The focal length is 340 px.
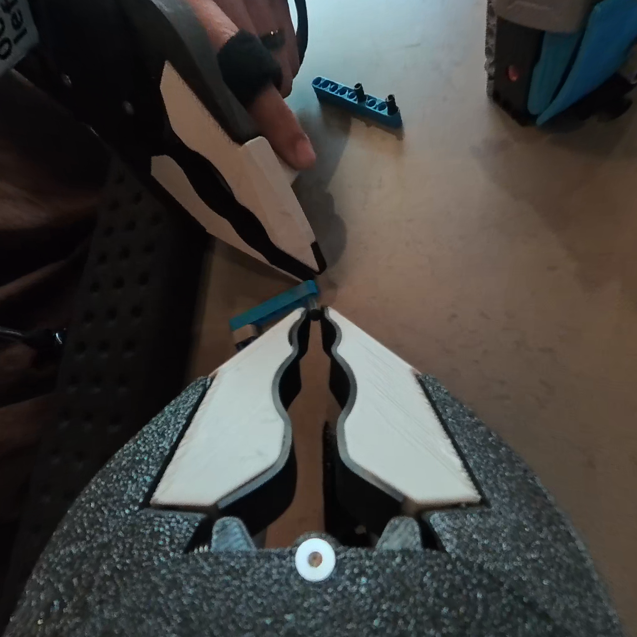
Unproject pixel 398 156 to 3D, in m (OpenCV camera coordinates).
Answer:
(0.044, -0.087, 0.193)

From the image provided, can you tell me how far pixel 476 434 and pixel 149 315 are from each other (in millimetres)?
191

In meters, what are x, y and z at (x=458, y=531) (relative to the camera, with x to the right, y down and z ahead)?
(0.025, 0.038, 0.056)

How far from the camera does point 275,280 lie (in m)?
0.20

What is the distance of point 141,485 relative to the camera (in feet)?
0.21

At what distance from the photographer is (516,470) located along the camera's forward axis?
0.07 meters

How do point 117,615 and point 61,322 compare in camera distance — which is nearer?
point 117,615

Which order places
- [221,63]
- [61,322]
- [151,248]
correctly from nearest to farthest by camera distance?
[221,63] < [151,248] < [61,322]

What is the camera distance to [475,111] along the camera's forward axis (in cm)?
18.3

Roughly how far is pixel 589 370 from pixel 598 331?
0.053 feet

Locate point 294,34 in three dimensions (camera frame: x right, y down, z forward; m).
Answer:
(-0.013, -0.152, 0.197)

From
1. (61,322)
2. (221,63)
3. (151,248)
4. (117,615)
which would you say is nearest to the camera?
(117,615)

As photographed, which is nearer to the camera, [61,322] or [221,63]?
[221,63]

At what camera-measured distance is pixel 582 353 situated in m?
0.13

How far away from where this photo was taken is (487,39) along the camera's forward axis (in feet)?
0.53

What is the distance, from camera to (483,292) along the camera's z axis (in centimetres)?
15.1

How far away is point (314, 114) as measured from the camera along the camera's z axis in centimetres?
23.0

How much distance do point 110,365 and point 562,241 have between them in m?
0.24

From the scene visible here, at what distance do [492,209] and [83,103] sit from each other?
20.5 cm

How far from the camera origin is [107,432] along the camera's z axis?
0.611 ft

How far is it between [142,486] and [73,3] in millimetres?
182

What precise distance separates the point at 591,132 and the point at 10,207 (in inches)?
13.56
